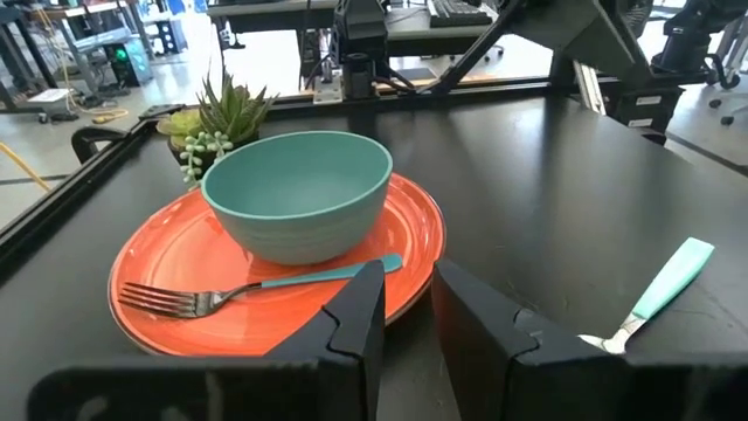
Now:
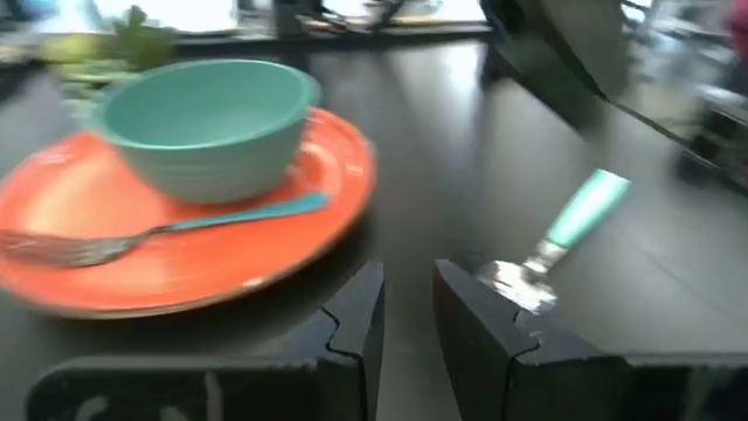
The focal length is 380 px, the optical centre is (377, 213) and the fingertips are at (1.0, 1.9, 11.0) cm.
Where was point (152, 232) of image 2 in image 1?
[244, 288]
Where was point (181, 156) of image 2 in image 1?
[269, 224]
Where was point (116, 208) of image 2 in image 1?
[212, 265]
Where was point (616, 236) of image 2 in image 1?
[708, 309]
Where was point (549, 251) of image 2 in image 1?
[630, 323]
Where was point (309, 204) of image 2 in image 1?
[383, 265]
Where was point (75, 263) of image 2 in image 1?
[177, 315]
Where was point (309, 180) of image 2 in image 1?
[382, 242]
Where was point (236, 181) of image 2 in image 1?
[318, 246]
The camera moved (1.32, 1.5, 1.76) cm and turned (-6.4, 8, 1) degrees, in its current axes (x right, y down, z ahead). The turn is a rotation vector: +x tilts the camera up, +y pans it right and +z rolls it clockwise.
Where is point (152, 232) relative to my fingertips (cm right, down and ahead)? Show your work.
Same point in image 1: (244, 288)
Lens distortion: small
Corrected for the turn = (244, 288) rotated by (6.4, -8, -1) degrees = (185, 251)
Disparity in x = 185 − 152 = 33 px
Pixels from centre = 185 − 377 = -192 px
Depth = (focal length × move right − pixels from centre × move ahead) ÷ disparity = (380 × 1.32 − (-192) × 1.76) ÷ 33 = (501.6 − (-337.92)) ÷ 33 = 839.52 ÷ 33 = 25.4 cm
Right of the camera = (x − centre x) × depth ÷ focal length = (152 − 377) × 25.4 ÷ 380 = -15.0 cm
Down from the camera = (y − centre y) × depth ÷ focal length = (232 − 213) × 25.4 ÷ 380 = 1.3 cm
Offset = (right, down, depth) − fingertips = (-15.0, 1.3, 25.4) − (1.0, 1.9, 11.0) = (-16.0, -0.6, 14.4) cm
Between the fingers? no
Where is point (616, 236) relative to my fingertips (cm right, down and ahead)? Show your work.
Same point in image 1: (708, 309)
Lens distortion: small
Corrected for the turn = (708, 309) rotated by (6.4, -8, -1) degrees = (620, 253)
Disparity in y = 253 − 236 = 17 px
Pixels from centre = 253 − 213 = 40 px
Depth = (focal length × move down − pixels from centre × move ahead) ÷ disparity = (380 × 1.5 − 40 × 1.76) ÷ 17 = (570 − 70.4) ÷ 17 = 499.6 ÷ 17 = 29.4 cm
Right of the camera ≈ 18.8 cm
Down from the camera ≈ 1.8 cm
Offset = (right, down, depth) − fingertips = (18.8, 1.8, 29.4) − (1.0, 1.9, 11.0) = (17.8, -0.1, 18.4) cm
Between the fingers? no
